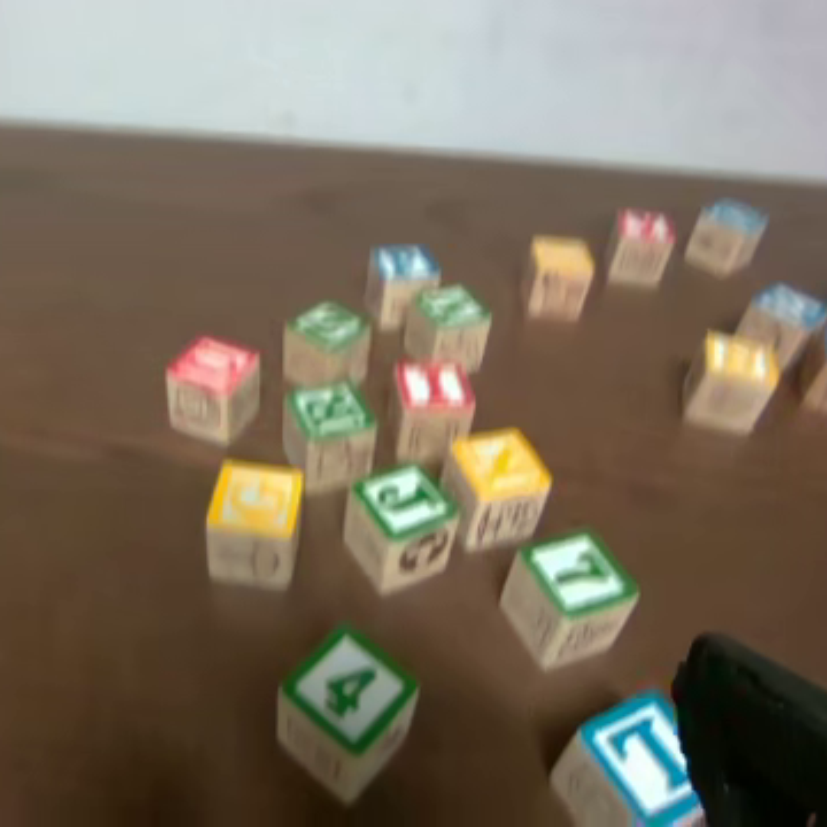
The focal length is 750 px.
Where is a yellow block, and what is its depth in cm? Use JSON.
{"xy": [256, 492], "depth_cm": 26.3}
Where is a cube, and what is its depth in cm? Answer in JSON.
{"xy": [217, 368], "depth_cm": 31.3}
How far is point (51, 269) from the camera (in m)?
0.423
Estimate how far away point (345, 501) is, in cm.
30.2
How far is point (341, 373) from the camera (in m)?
0.341
